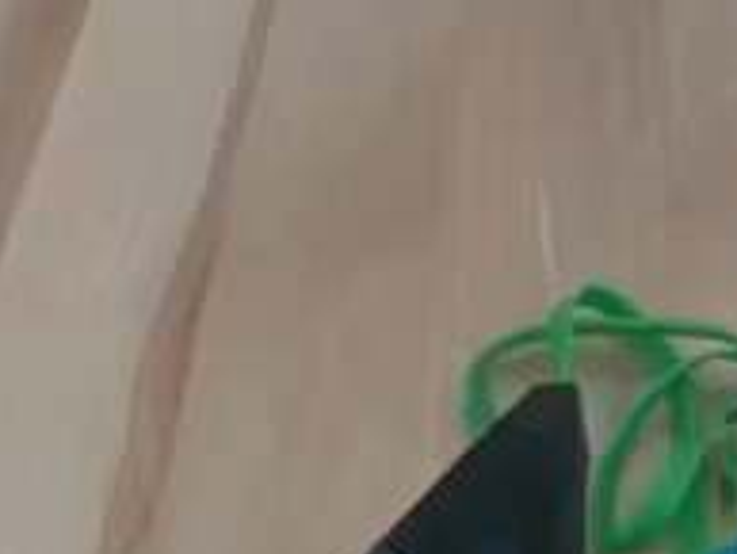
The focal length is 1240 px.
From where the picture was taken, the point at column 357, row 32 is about 11.5 inches away.
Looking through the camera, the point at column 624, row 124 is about 10.3 inches away.
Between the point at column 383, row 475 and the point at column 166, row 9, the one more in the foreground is the point at column 383, row 475.
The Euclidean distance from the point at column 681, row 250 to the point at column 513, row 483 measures 6.6 inches.
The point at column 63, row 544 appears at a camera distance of 9.1 inches.
